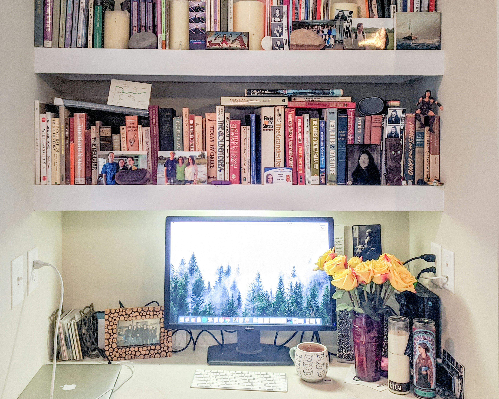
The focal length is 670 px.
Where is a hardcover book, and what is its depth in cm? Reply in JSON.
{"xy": [314, 151], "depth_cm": 203.4}
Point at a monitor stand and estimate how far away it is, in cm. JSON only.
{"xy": [249, 352], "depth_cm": 212.8}
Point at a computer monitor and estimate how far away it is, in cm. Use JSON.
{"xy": [247, 281], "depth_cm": 211.2}
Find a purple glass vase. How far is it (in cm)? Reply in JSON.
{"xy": [368, 346], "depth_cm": 196.3}
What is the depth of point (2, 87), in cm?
178.5
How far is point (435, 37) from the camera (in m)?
2.005
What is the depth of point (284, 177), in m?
2.034
